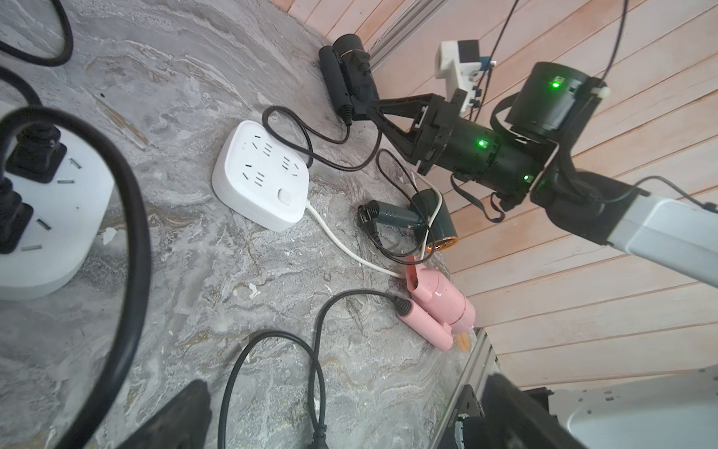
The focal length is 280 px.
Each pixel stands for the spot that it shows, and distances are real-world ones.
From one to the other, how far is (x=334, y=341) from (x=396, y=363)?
0.122 metres

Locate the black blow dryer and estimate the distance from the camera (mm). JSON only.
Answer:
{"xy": [355, 66], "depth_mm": 527}

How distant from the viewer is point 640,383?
34.4 cm

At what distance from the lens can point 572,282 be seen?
0.614 m

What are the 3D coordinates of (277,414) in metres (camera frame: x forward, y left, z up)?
(0.236, 0.071, -0.153)

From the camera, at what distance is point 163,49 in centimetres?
27.9

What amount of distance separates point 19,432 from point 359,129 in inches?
21.12

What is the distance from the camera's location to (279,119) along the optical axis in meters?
0.381

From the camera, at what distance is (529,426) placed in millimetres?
72

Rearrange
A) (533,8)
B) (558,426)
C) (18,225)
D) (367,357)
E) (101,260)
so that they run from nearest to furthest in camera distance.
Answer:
(558,426) < (18,225) < (101,260) < (367,357) < (533,8)

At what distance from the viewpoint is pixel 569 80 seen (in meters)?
0.275

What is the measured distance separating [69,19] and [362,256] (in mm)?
370

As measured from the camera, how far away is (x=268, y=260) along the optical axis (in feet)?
0.938

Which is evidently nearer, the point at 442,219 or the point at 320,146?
the point at 320,146

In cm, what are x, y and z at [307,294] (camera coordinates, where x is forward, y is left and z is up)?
(30.9, 5.8, -7.3)

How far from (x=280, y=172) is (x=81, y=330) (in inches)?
7.80

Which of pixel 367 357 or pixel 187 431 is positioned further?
pixel 367 357

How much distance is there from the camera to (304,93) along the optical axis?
0.454 m
